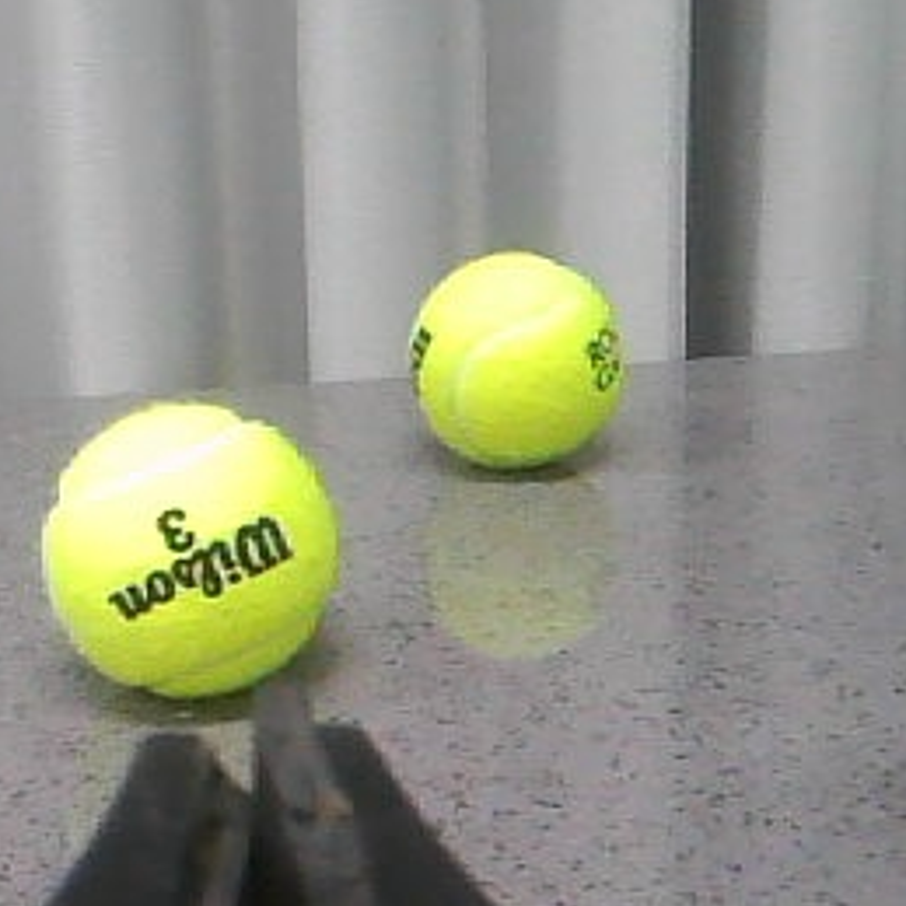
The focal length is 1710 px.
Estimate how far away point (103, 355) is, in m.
0.676
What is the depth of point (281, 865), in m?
0.105
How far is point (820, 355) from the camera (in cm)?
66.5
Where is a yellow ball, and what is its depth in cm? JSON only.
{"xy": [190, 536], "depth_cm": 37.1}
